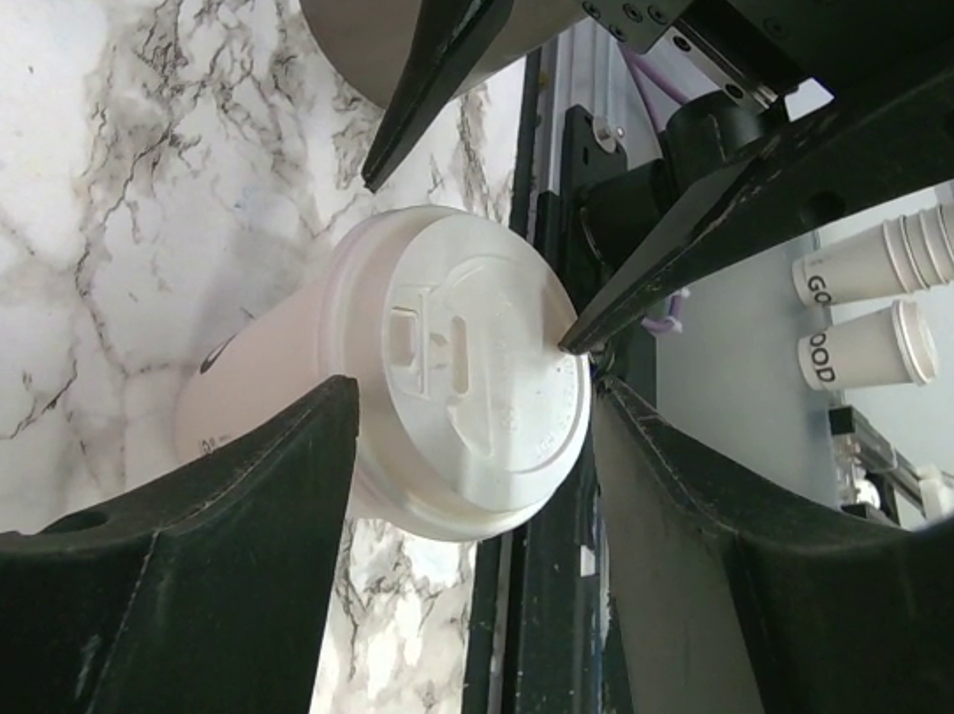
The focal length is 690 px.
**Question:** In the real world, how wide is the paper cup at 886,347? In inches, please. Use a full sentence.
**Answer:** Measured across, the paper cup at 886,347 comes to 2.8 inches.

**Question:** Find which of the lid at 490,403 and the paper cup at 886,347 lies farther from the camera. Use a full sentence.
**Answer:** Depth comparison of the lid at 490,403 and the paper cup at 886,347: the farther is the paper cup.

